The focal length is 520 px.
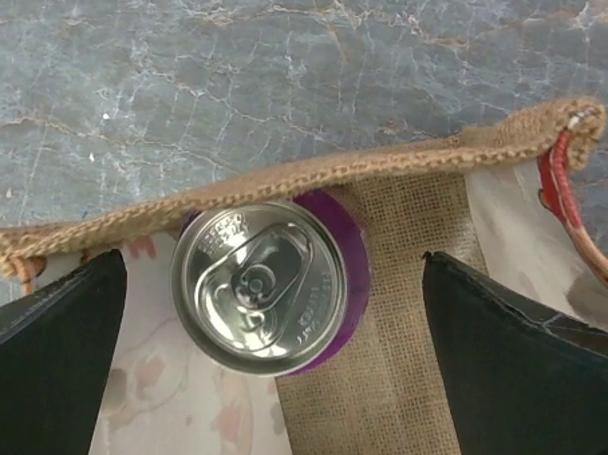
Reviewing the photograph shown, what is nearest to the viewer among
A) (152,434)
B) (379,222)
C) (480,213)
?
(152,434)

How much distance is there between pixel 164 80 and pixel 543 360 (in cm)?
24.1

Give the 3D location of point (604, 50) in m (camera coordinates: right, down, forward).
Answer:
(0.136, -0.080, 0.238)

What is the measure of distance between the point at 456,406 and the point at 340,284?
0.143 ft

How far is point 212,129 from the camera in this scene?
27.1cm

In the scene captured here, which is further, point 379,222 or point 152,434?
point 379,222

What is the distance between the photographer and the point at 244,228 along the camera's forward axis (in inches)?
5.89

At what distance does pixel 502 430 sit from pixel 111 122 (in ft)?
0.818

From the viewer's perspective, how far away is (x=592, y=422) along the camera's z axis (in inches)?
2.88

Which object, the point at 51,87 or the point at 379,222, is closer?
the point at 379,222

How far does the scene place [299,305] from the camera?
0.152 metres

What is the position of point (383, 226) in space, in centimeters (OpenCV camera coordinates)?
(3.8, 0.0, 25.6)

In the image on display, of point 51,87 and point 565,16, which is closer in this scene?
point 565,16

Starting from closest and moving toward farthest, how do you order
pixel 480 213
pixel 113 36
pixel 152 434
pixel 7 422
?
pixel 7 422 → pixel 152 434 → pixel 480 213 → pixel 113 36

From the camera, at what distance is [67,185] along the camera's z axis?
28.8 centimetres

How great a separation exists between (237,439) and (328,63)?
181mm

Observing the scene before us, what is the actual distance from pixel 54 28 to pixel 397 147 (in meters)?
0.202

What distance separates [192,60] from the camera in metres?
0.271

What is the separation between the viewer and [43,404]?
97 mm

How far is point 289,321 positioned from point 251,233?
0.093 feet

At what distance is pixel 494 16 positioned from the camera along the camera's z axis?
0.803ft

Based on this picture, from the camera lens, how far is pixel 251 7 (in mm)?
264

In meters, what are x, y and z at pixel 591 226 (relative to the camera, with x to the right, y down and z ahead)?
(0.131, 0.000, 0.244)
